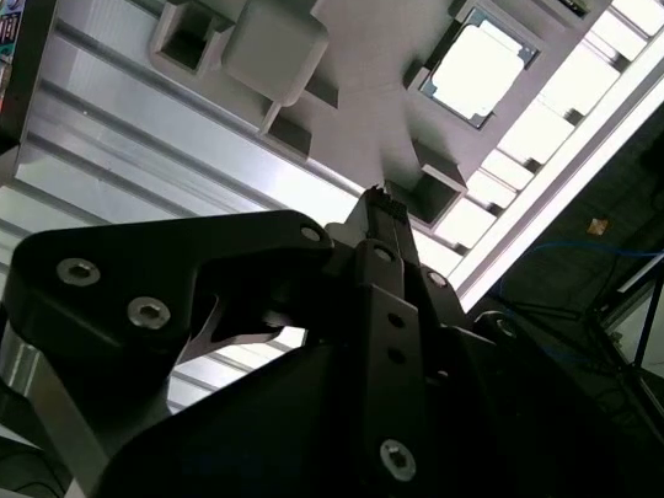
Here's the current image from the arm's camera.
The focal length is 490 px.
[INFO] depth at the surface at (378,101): 0.306 m.
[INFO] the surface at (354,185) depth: 0.339 m.
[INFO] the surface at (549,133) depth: 0.321 m.
